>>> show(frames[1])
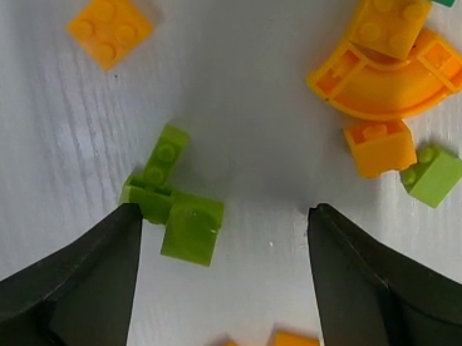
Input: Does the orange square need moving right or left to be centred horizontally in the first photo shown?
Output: Right
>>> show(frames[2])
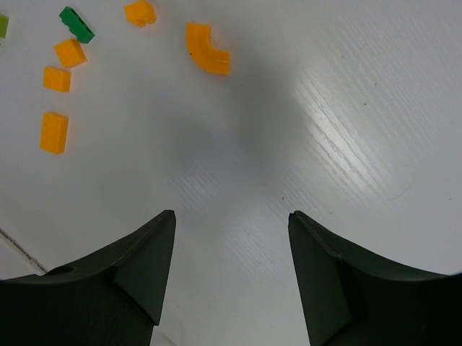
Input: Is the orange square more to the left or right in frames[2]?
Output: Left
